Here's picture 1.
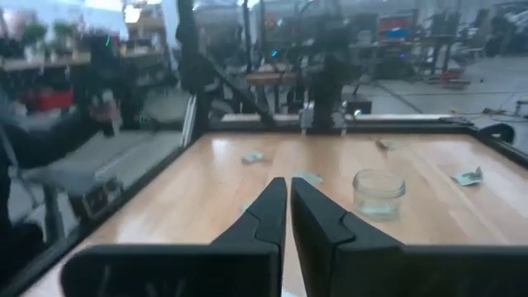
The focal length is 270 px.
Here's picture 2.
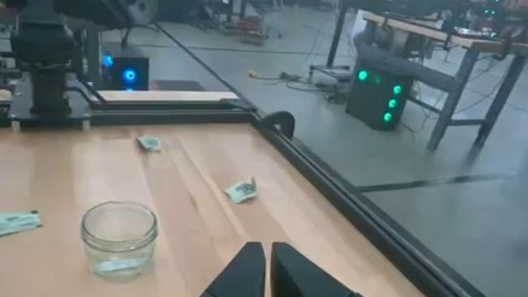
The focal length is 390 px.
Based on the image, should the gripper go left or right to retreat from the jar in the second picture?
right
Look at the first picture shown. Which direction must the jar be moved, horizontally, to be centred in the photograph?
left
